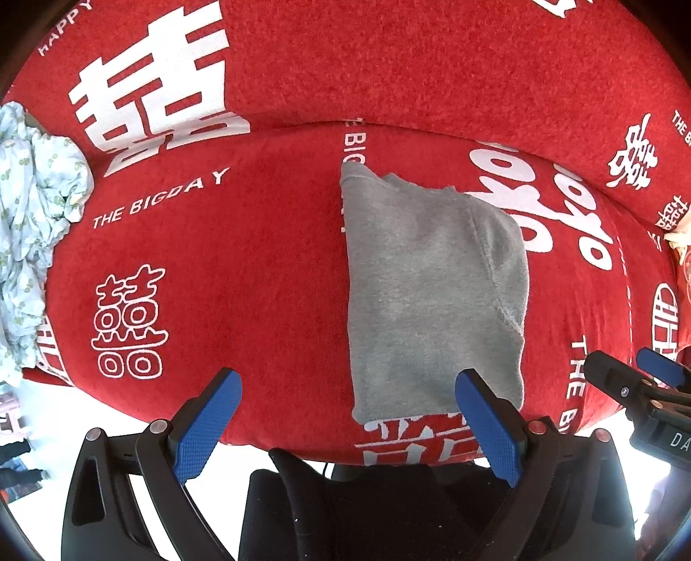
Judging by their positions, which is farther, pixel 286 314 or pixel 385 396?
pixel 286 314

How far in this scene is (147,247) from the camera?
32.7cm

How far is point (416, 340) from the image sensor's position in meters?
0.257

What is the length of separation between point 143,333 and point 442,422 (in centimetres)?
44.2

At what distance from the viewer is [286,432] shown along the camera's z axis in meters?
0.317

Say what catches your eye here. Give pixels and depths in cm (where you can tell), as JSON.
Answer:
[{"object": "red backrest", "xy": [388, 64]}, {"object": "crumpled pale printed cloth", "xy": [30, 241]}, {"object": "red seat cushion", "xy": [225, 276], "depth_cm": 33.6}, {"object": "folded grey garment", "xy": [432, 294], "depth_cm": 26.8}]

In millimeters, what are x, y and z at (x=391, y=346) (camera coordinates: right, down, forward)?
(43, 51, 257)

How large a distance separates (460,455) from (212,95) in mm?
650

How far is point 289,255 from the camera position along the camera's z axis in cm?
34.0

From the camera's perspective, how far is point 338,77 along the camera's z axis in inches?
10.28

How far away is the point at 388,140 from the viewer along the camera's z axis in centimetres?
37.4

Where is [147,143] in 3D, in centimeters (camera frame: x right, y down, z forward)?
(-38.4, -29.0, 34.2)

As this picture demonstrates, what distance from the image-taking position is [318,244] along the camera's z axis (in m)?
0.339

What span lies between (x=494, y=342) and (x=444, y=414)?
0.332ft

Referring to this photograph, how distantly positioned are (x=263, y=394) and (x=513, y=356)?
308 mm

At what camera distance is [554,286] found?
1.056 ft

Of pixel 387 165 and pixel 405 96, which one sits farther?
pixel 387 165
